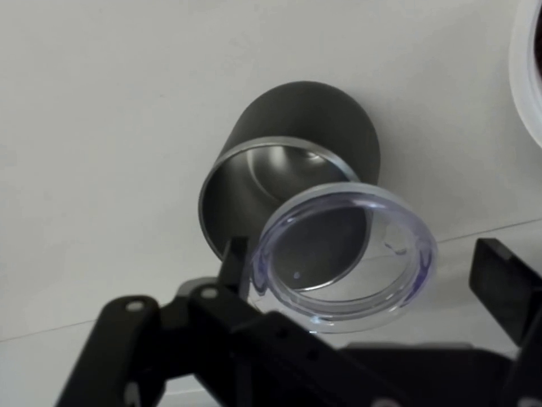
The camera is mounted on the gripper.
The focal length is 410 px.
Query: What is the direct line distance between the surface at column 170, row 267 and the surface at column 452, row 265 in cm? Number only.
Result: 23.6
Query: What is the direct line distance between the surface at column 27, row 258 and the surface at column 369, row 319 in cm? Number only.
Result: 35.6
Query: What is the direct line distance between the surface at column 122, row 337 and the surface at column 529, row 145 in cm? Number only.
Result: 26.2
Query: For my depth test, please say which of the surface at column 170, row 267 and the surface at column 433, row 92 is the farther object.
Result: surface at column 170, row 267
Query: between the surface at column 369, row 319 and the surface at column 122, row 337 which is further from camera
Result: surface at column 369, row 319
